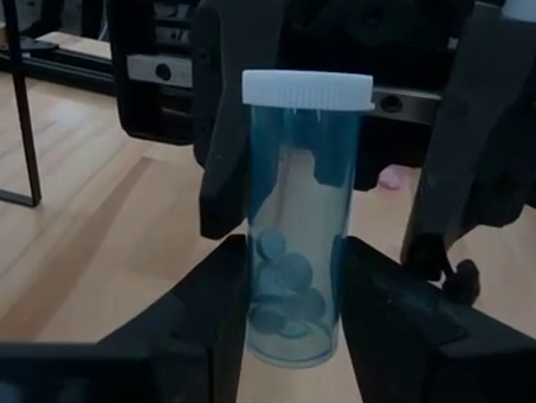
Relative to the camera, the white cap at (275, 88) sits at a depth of 8.8 centimetres.
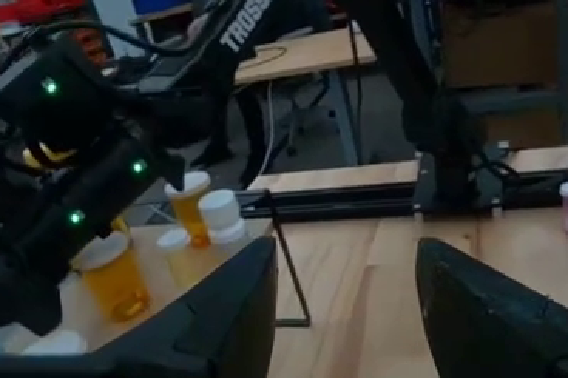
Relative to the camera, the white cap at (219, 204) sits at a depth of 44.1 centimetres.
